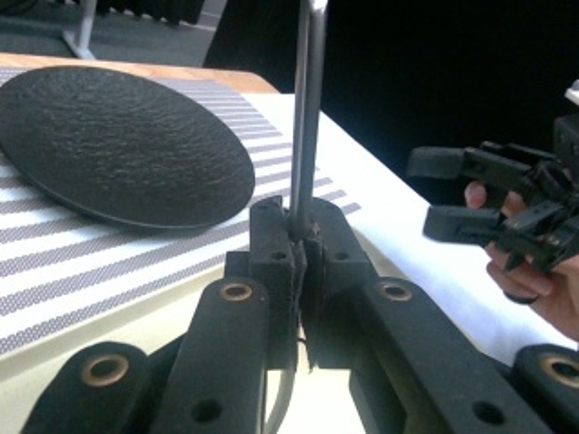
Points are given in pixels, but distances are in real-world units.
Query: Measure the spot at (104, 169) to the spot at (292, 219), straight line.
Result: ~24.3 cm
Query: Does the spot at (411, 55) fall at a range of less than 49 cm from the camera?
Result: nope
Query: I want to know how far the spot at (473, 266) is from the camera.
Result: ~48.9 cm
